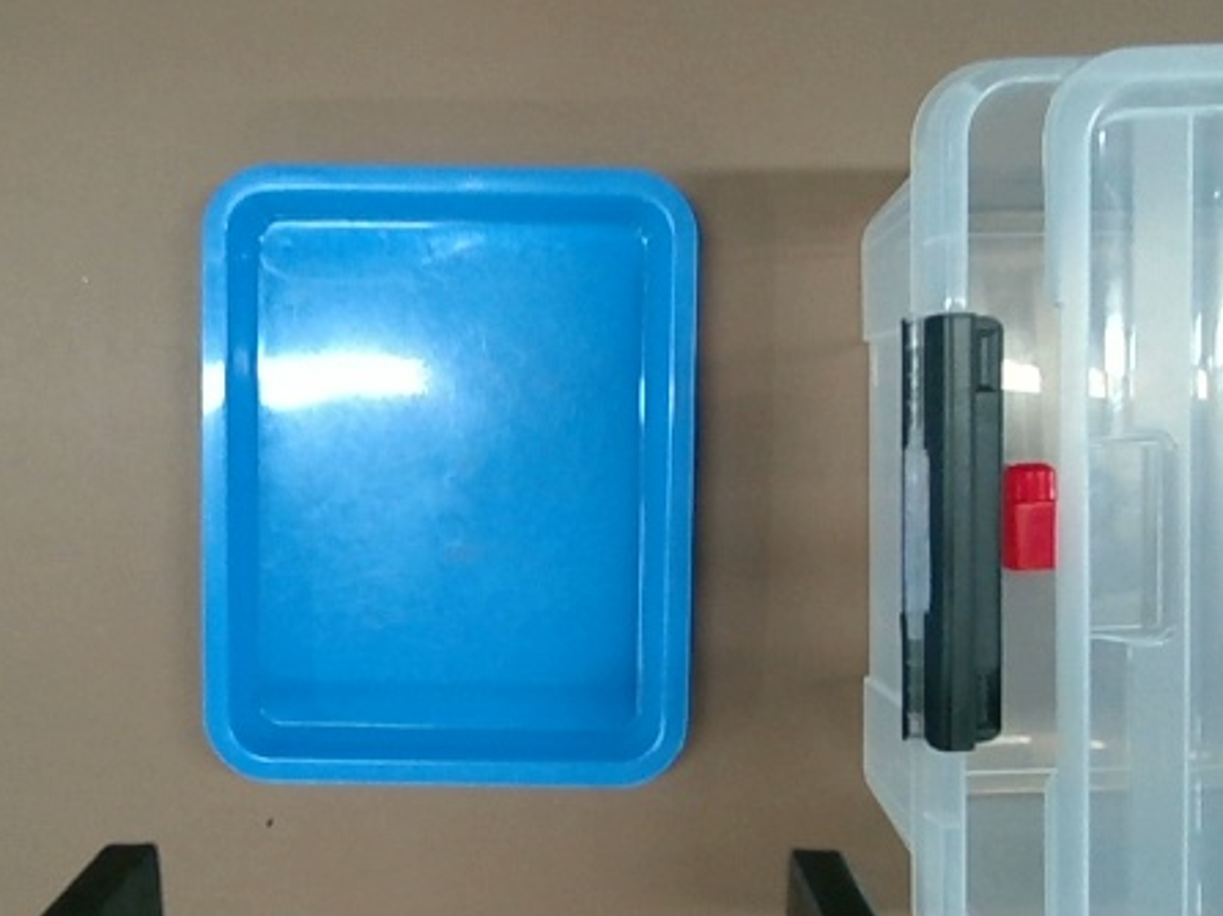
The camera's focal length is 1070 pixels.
Q: Measured side to side, is the blue tray @ (451, 355) larger than 16 centimetres? (yes/no)
A: yes
